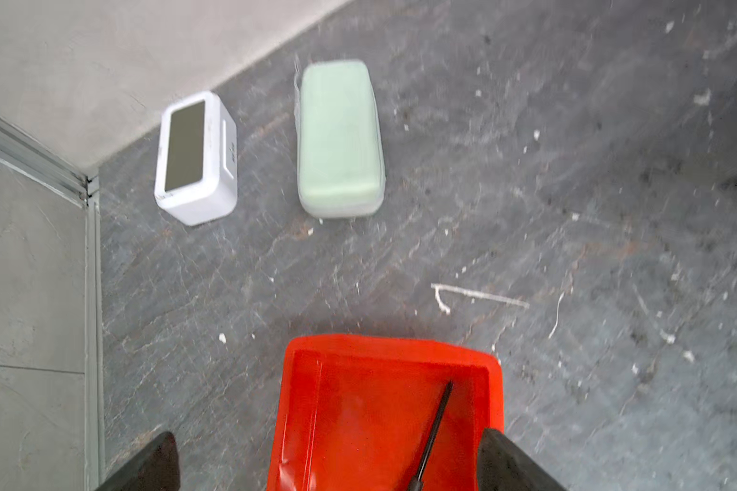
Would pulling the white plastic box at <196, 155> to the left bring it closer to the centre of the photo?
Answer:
No.
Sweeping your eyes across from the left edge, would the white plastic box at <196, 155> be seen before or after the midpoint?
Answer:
Before.
